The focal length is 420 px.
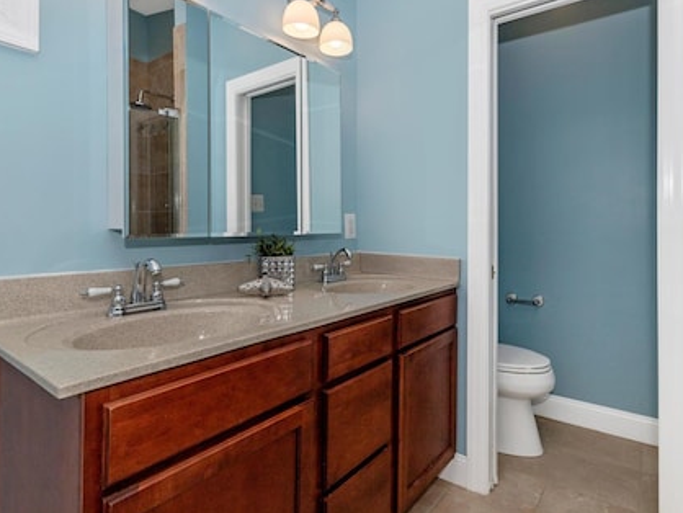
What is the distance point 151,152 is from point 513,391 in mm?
1836

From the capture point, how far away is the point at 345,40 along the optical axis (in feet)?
6.27

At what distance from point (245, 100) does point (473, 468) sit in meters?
1.75

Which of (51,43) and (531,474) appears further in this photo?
(531,474)

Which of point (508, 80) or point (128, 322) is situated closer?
point (128, 322)

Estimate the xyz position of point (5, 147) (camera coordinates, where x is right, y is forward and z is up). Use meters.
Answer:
(-0.82, 1.06, 0.27)

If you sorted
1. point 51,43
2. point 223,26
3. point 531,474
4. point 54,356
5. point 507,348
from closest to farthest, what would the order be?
point 54,356
point 51,43
point 223,26
point 531,474
point 507,348

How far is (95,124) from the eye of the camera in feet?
3.95

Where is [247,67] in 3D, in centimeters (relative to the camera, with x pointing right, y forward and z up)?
(-36, 158, 73)

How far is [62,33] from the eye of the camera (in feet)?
3.69

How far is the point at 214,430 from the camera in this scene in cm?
88

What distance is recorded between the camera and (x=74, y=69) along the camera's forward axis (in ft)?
3.78

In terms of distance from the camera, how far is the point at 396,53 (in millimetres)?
1974

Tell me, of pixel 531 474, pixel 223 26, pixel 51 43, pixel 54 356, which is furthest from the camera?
pixel 531 474

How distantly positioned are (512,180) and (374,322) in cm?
174

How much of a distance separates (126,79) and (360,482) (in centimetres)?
136

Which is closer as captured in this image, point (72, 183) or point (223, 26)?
point (72, 183)

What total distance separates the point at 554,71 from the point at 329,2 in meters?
1.40

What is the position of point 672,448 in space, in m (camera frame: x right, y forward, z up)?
(1.07, 1.37, -0.61)

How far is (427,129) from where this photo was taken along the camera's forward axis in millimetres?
1877

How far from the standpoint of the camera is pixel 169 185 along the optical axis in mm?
1358

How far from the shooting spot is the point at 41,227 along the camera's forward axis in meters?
1.13

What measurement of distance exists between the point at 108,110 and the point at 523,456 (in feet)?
7.39
